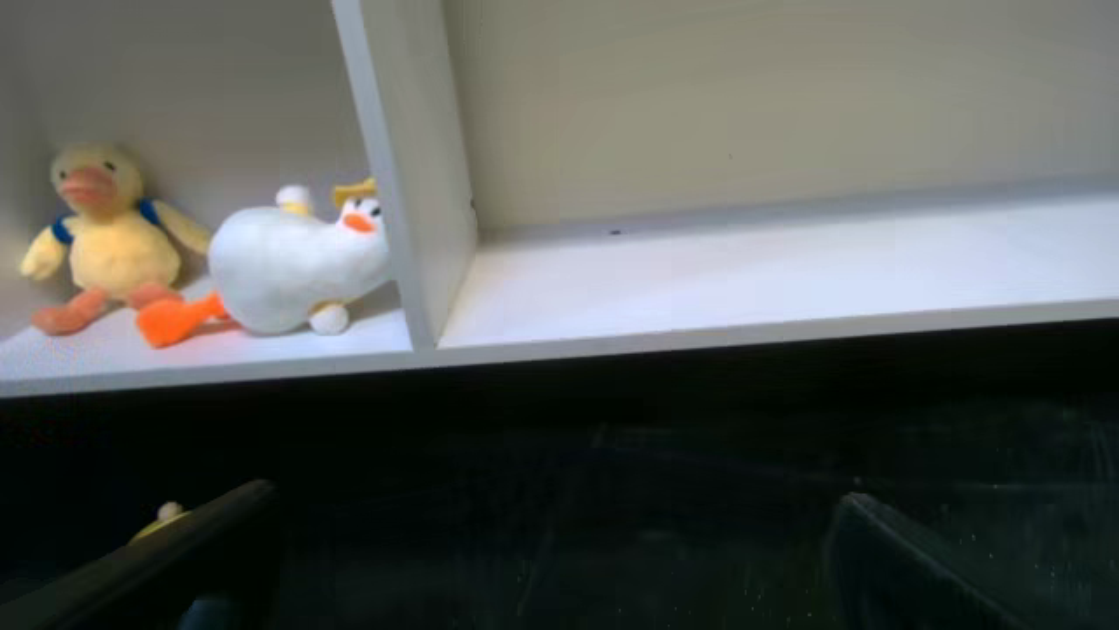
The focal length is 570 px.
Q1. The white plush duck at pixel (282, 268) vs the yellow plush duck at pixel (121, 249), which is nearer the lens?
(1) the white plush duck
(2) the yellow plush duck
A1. 1

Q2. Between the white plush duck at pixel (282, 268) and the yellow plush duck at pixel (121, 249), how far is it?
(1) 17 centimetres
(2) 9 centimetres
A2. 1

